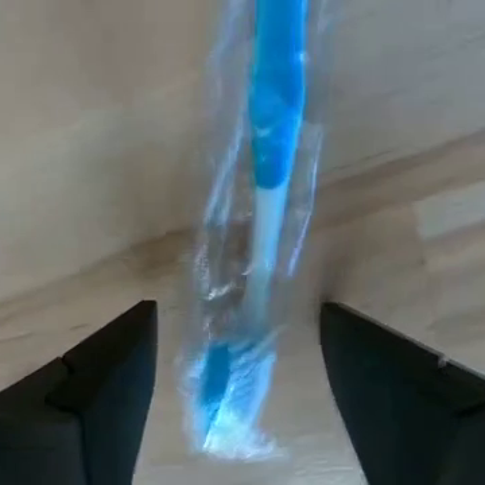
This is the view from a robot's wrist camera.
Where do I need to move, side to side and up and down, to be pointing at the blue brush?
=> 0.4 centimetres left and 0.8 centimetres down in the gripper's frame.
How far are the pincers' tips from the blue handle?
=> approx 5.3 centimetres
